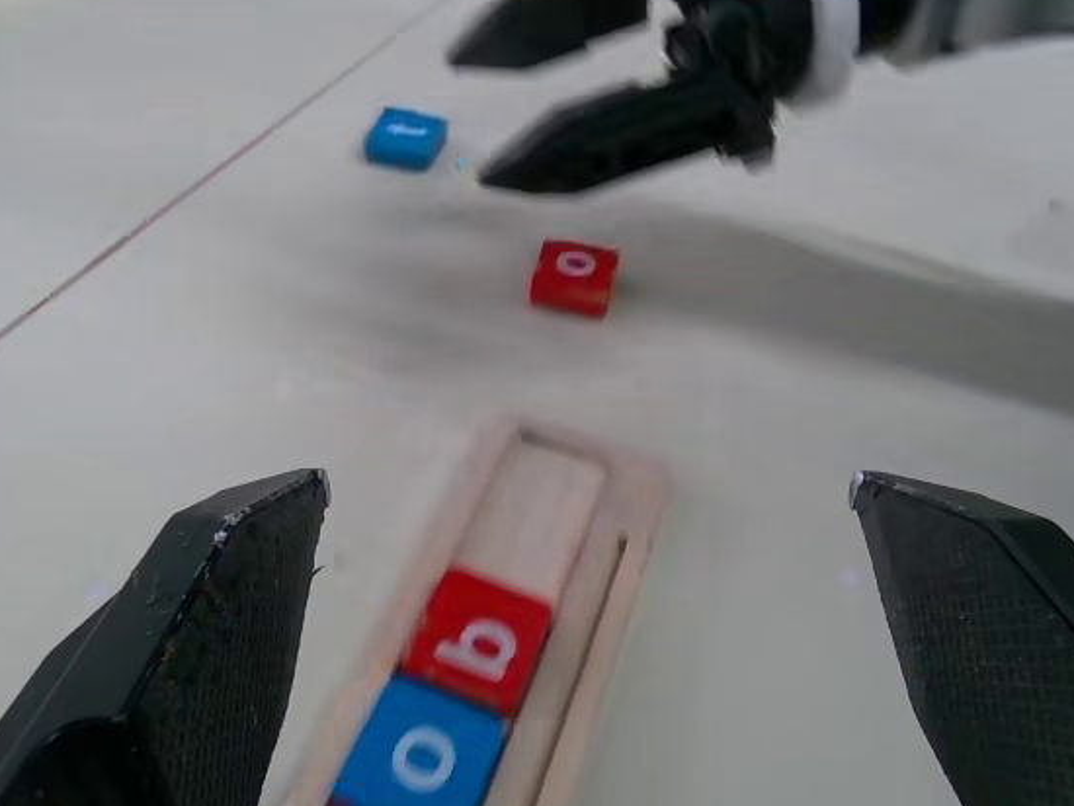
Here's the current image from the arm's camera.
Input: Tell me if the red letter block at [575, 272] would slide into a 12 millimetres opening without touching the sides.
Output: No.
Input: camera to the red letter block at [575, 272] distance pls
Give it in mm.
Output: 283 millimetres.
